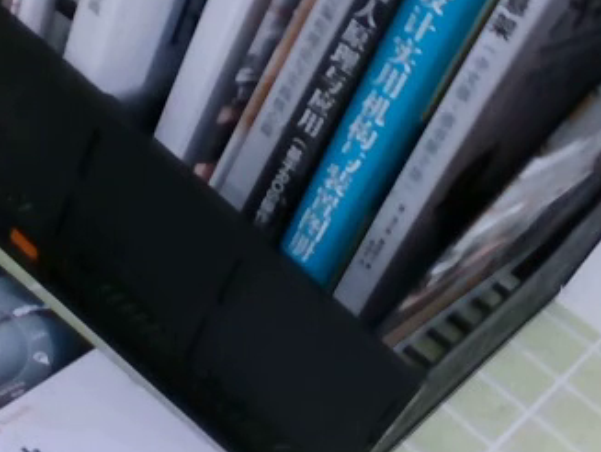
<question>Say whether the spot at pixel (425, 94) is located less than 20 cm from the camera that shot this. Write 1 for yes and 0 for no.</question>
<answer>0</answer>
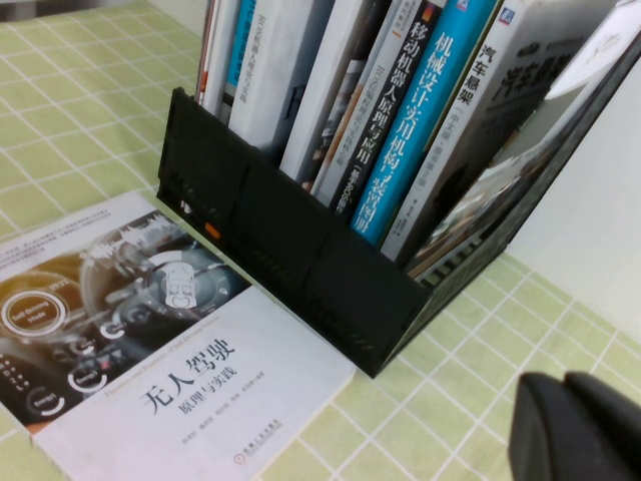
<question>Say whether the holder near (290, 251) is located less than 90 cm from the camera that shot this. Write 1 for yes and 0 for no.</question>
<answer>1</answer>
